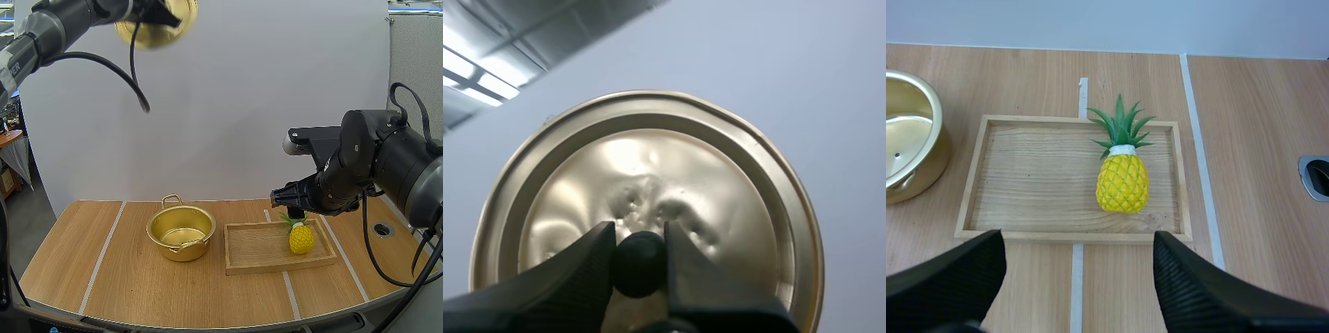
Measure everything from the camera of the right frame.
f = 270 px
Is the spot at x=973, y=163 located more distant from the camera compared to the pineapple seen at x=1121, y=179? yes
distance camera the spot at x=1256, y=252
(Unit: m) 0.321 m
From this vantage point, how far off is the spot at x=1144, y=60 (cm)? 44.0 cm
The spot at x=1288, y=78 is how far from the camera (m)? 0.440 m
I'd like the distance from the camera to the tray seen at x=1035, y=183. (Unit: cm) 33.5 cm
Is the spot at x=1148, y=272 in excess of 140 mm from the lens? yes
